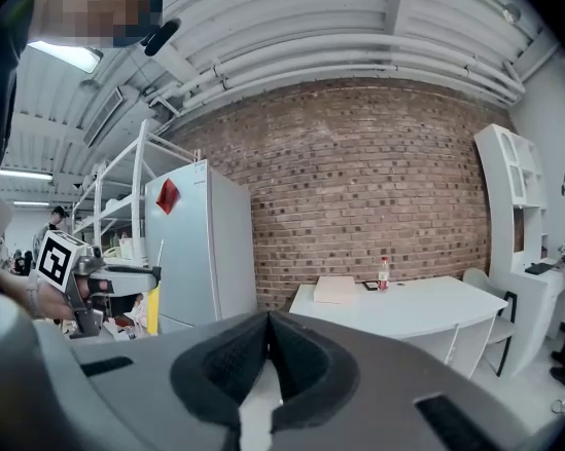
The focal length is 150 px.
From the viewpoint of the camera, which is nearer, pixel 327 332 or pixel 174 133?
pixel 327 332

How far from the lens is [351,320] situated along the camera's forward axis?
0.616 meters

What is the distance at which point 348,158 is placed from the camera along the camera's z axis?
1097mm

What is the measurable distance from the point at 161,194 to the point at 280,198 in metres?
0.819

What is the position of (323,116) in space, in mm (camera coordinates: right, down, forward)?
(351, -906, 1137)

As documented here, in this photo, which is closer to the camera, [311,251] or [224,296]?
[224,296]

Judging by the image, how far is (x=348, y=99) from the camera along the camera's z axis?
109.0 cm

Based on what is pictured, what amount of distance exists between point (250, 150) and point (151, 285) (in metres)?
1.319

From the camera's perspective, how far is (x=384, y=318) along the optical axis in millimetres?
575

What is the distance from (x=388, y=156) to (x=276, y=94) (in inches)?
44.54

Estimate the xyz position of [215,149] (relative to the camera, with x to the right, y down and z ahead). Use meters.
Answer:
(-0.636, -0.750, 1.346)

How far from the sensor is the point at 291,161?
46.90 inches

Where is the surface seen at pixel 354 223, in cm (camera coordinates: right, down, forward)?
(52.6, -1.9, 108.4)

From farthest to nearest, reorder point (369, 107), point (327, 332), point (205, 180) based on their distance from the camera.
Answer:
1. point (369, 107)
2. point (205, 180)
3. point (327, 332)

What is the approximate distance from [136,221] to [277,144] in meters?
1.170

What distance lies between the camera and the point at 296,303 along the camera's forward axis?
83.1 centimetres

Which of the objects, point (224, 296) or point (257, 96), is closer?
point (224, 296)

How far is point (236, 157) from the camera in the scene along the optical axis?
1.295 metres

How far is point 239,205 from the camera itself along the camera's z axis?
39.05 inches

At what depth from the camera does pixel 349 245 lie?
109.0 centimetres

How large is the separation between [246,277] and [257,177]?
2.640ft

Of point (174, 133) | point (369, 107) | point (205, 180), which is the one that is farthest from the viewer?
point (174, 133)

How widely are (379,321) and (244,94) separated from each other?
2059mm
